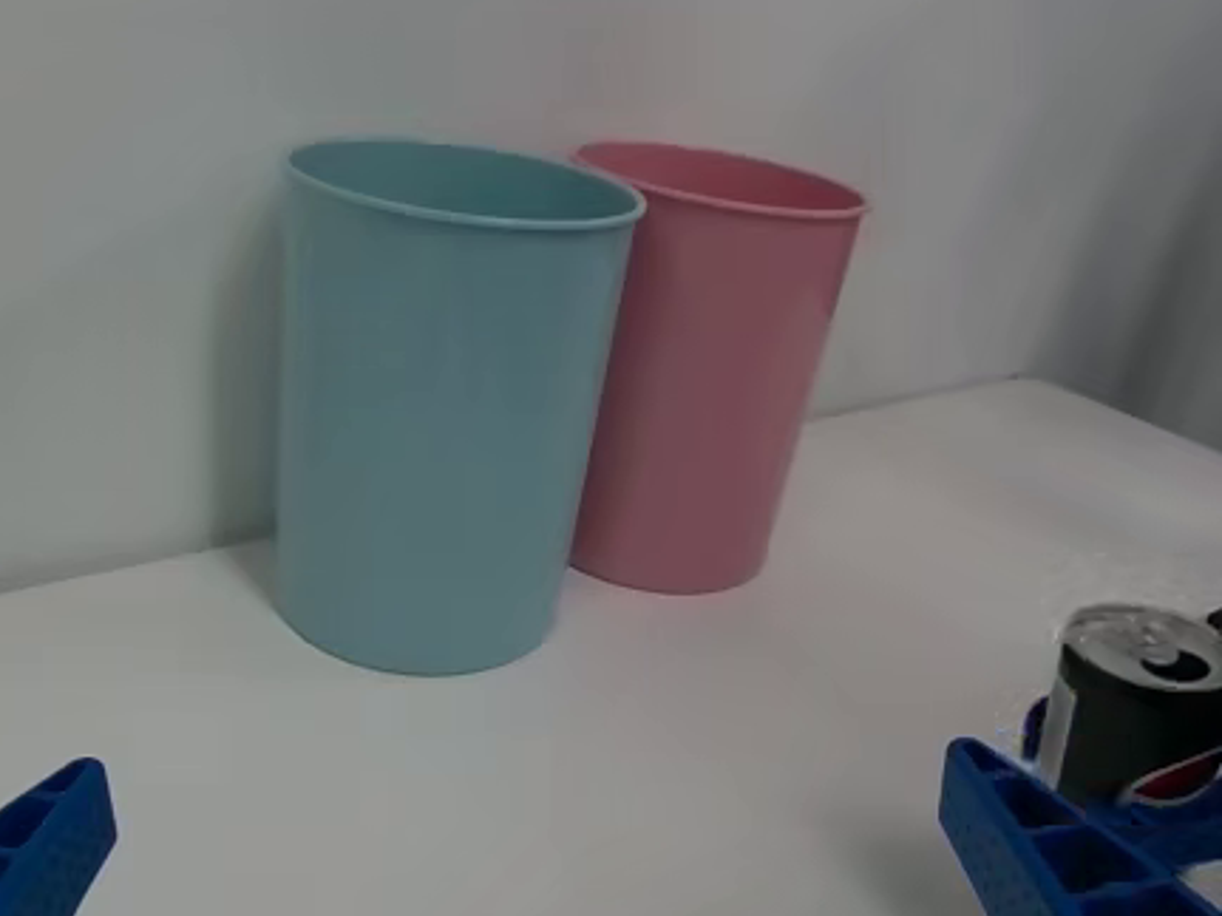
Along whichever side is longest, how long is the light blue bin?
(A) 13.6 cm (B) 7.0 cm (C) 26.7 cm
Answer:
C
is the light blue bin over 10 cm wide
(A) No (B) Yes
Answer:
B
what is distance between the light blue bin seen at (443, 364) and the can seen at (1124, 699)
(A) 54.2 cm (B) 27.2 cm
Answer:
B
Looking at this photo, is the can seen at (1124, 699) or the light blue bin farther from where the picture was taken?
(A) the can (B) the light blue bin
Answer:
B
